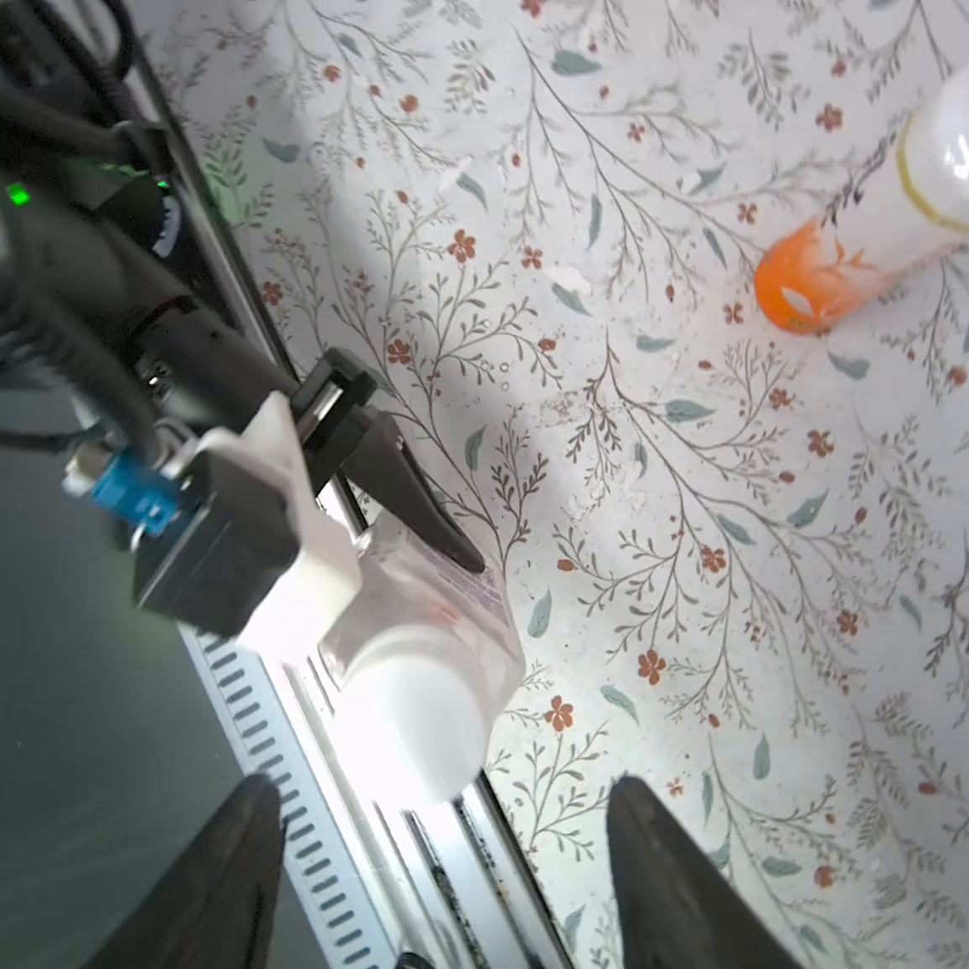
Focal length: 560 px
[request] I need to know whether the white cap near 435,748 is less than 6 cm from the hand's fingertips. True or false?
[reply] false
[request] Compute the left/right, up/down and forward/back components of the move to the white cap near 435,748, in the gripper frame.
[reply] left by 0.3 cm / down by 5.6 cm / forward by 6.0 cm
